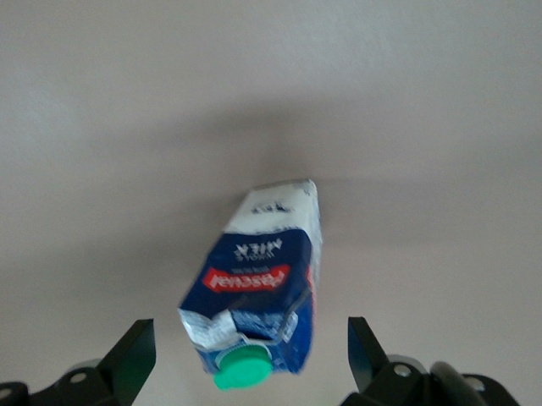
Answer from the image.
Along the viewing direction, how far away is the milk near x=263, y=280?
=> 209 millimetres
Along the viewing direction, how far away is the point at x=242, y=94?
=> 332 millimetres
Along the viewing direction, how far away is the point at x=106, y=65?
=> 332 millimetres
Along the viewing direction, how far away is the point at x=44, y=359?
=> 501 millimetres
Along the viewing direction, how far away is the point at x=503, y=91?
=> 313 millimetres
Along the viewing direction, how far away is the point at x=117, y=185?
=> 381 millimetres
